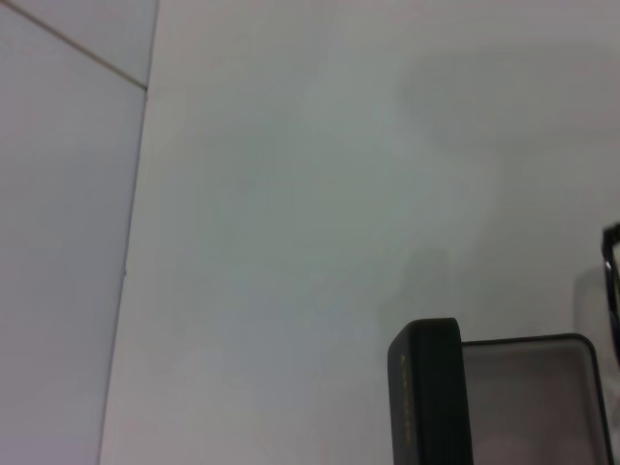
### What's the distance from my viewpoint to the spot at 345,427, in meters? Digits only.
0.307

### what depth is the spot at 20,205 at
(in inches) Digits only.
13.9

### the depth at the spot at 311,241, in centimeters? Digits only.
35.1

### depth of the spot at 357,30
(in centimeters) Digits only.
37.5

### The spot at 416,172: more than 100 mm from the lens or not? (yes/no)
Yes

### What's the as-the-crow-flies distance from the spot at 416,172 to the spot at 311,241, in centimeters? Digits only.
7.3

